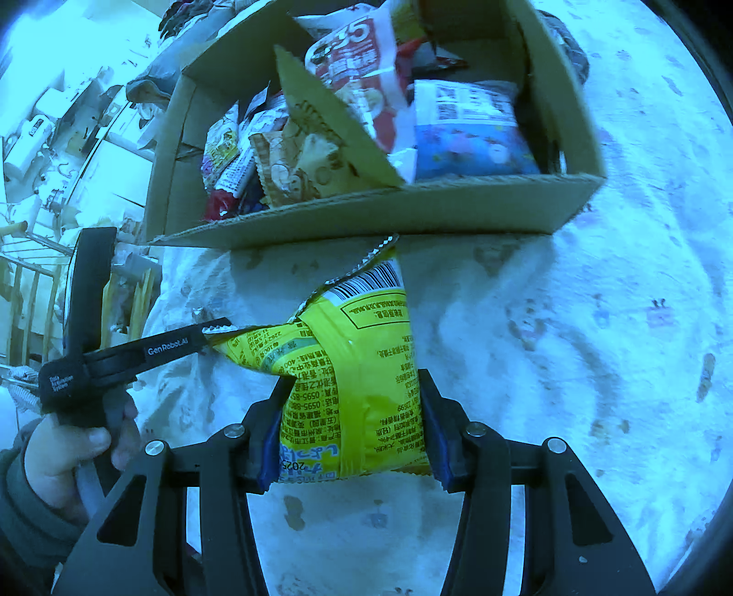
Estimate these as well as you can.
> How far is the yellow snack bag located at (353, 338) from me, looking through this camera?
I'd estimate 9.3cm.
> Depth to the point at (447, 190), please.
8.0cm.
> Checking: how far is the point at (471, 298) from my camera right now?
Its depth is about 14.5cm.
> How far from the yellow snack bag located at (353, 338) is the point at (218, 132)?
roughly 19.0cm
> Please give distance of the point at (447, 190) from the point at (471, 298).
roughly 8.0cm
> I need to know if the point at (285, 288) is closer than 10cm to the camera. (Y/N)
N
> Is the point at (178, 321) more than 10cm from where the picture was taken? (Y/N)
Y
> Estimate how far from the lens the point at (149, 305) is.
It's about 120.8cm away.
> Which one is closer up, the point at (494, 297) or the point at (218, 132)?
the point at (494, 297)
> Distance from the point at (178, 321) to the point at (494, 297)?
About 30.9cm apart.
